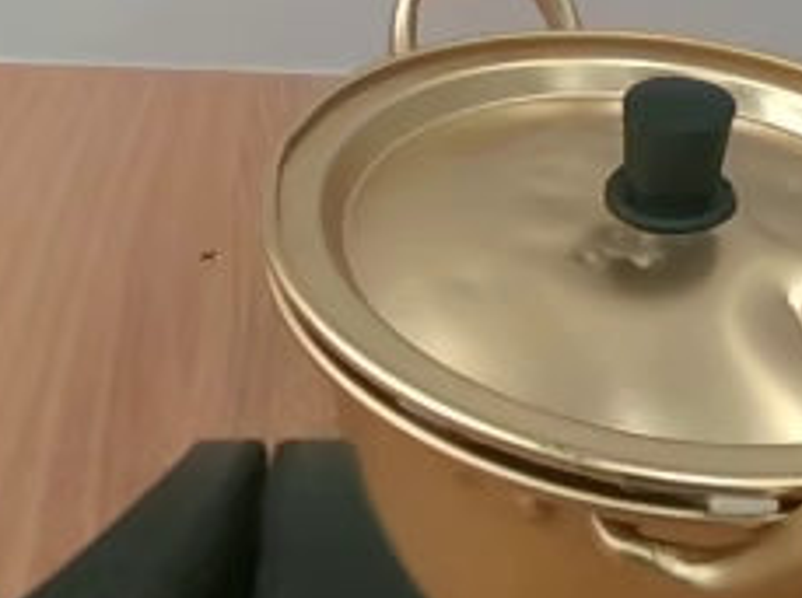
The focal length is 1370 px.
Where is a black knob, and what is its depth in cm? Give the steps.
Position in the image: (670, 152)
Endpoints: (668, 75), (668, 236)
Span in the image = 236 - 75 = 161 px
Physical span: about 3.3 cm
Distance from the camera = focal length * physical span / span in the image = 1370 * 3.3 / 161 = 28.1 cm
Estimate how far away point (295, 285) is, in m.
0.260
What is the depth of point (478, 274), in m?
0.269
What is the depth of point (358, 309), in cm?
25.7
